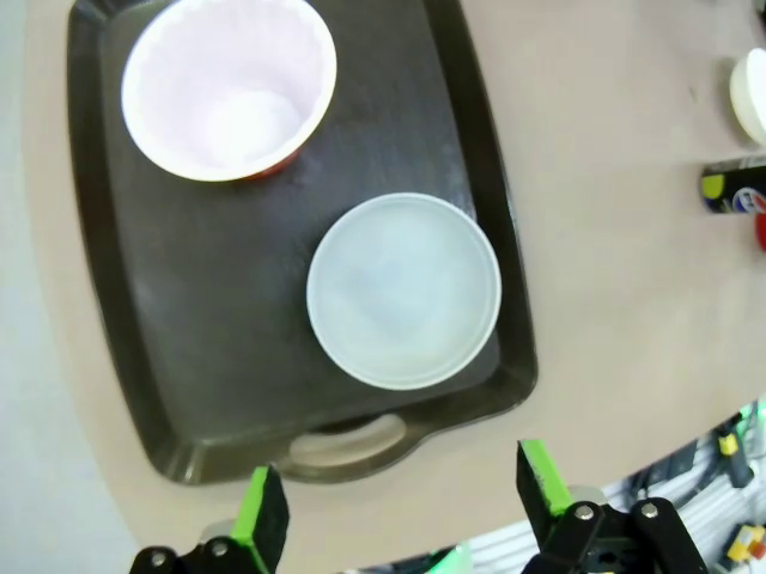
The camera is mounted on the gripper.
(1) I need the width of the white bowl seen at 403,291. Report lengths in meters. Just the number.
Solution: 0.113
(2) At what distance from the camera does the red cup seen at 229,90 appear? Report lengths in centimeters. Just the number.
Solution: 24.0
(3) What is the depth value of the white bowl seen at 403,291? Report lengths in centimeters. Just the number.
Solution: 27.8
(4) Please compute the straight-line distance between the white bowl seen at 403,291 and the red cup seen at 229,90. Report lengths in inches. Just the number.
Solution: 6.7
